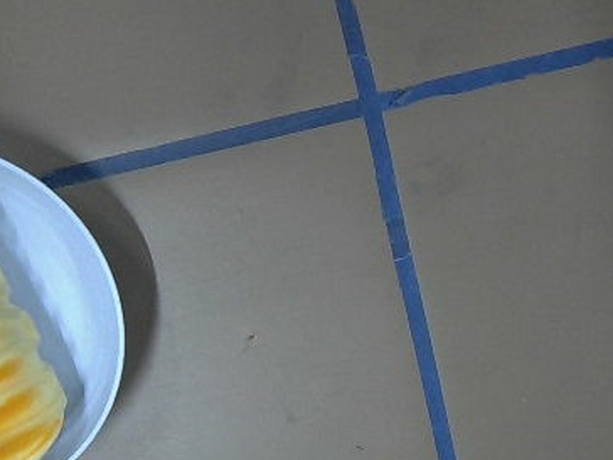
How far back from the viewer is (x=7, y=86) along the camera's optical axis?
0.435 metres

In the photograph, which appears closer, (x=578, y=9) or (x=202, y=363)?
(x=578, y=9)

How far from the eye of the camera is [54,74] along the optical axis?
43.2 centimetres

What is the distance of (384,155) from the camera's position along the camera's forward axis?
423 mm

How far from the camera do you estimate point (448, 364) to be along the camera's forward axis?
435 mm

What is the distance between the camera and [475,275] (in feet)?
1.402

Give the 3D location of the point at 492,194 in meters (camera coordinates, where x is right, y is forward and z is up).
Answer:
(0.101, 0.421, 0.019)

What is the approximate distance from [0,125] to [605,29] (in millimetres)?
326

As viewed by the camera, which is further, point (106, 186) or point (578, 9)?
point (106, 186)

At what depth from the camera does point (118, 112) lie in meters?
0.432

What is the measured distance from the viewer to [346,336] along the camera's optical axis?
1.435ft

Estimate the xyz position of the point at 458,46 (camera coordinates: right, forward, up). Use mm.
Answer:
(80, 412, 97)

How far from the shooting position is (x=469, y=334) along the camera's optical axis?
0.432 meters

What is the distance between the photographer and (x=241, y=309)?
44.1 centimetres

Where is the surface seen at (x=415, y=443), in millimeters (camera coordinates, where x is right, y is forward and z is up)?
(62, 442, -123)

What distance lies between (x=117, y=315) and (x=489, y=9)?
0.837 feet

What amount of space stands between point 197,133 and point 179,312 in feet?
0.327

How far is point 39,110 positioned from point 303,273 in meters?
0.166

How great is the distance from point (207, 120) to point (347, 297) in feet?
0.401

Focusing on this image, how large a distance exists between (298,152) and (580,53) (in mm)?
158

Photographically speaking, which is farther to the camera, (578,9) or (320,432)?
(320,432)
